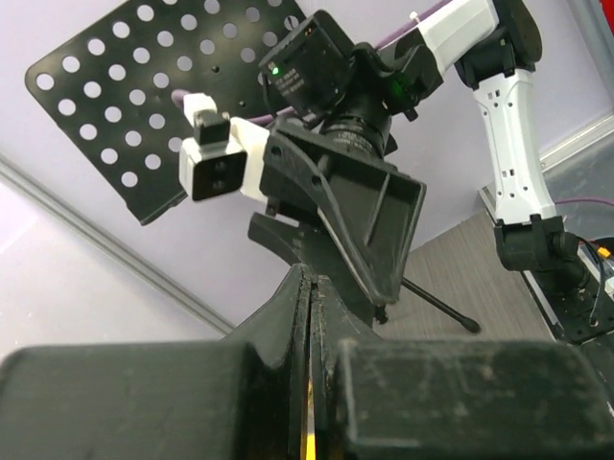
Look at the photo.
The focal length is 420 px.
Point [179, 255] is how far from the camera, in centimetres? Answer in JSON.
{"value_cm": 100.0}

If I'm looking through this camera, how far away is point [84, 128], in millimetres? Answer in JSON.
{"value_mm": 603}

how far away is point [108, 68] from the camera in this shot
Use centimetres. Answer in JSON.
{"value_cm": 60.3}

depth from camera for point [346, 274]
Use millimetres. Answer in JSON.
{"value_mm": 278}

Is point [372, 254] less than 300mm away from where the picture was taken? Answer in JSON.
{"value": true}

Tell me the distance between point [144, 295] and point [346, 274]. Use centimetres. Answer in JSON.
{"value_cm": 83.3}

